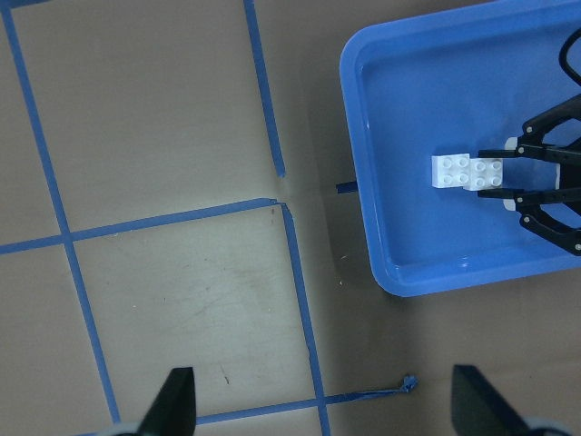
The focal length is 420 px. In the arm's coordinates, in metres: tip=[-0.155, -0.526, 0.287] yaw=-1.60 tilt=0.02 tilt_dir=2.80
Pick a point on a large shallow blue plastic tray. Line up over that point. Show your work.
Large shallow blue plastic tray: at (448, 82)
Where the gripper would land: (308, 237)
Gap right in the picture ≈ 0.143 m
Gap up in the picture ≈ 0.156 m
Picture right, in the arm's axes = (cos(yaw), sin(yaw)) = (cos(-1.60), sin(-1.60)) = (-0.029, -1.000)
Picture up, in the arm's axes = (-sin(yaw), cos(yaw)) = (1.000, -0.029)
Move = gap right × picture right + gap up × picture up = 0.143 × (-0.029, -1.000) + 0.156 × (1.000, -0.029) = (0.152, -0.148) m
Goal = tip + move = (-0.155, -0.526) + (0.152, -0.148) = (-0.003, -0.674) m
Distance to move = √(0.152² + (-0.148)²) = 0.212 m
Lined up already (within 0.02 m)? 0.212 ≥ 0.02, so no
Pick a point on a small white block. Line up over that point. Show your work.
Small white block: at (450, 168)
Where the gripper would land: (308, 237)
Gap right in the picture ≈ 0.142 m
Gap up in the picture ≈ 0.070 m
Picture right, in the arm's axes = (cos(yaw), sin(yaw)) = (cos(-1.60), sin(-1.60)) = (-0.029, -1.000)
Picture up, in the arm's axes = (-sin(yaw), cos(yaw)) = (1.000, -0.029)
Move = gap right × picture right + gap up × picture up = 0.142 × (-0.029, -1.000) + 0.070 × (1.000, -0.029) = (0.066, -0.144) m
Goal = tip + move = (-0.155, -0.526) + (0.066, -0.144) = (-0.089, -0.670) m
Distance to move = √(0.066² + (-0.144)²) = 0.158 m
Lined up already (within 0.02 m)? 0.158 ≥ 0.02, so no
